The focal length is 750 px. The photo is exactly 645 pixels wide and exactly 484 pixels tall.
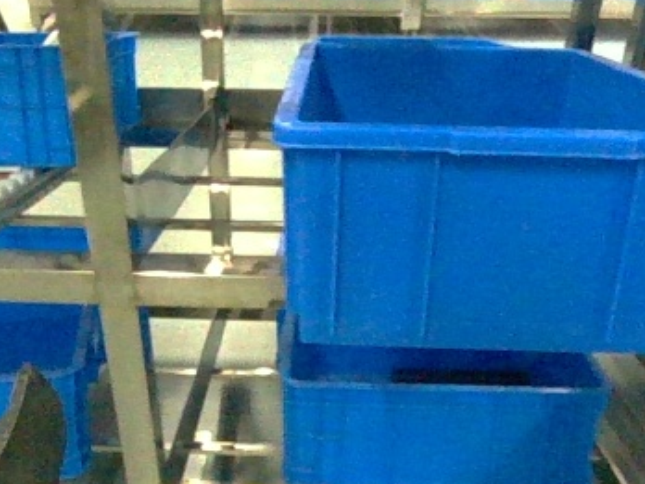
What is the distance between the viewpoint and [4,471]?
0.278 feet

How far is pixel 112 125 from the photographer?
0.624m

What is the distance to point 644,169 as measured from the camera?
0.500 metres

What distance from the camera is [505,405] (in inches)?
37.19

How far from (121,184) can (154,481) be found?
0.371 metres

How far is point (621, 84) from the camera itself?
2.613 ft

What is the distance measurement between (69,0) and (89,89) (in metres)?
0.070

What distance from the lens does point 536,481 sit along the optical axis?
0.988 meters

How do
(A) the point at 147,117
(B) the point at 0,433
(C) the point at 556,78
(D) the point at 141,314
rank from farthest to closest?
1. (A) the point at 147,117
2. (C) the point at 556,78
3. (D) the point at 141,314
4. (B) the point at 0,433

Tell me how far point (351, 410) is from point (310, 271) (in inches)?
17.73

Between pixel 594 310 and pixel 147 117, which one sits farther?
pixel 147 117

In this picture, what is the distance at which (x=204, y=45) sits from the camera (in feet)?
4.166

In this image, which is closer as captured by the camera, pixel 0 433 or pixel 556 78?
pixel 0 433

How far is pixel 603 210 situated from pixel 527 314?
0.093 meters

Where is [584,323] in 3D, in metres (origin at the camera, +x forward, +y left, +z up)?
(0.552, -0.193, -0.060)

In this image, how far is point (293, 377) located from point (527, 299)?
0.501m

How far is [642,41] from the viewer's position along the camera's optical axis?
1213 mm

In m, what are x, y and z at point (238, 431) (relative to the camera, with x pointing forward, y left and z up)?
(1.409, 0.160, -0.358)

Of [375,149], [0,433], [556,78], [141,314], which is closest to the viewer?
[0,433]

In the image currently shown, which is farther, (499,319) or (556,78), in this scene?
(556,78)

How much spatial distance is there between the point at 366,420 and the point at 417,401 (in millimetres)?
69

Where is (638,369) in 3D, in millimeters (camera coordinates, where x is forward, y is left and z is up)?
(1177, -495, -201)

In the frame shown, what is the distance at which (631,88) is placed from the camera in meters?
0.778
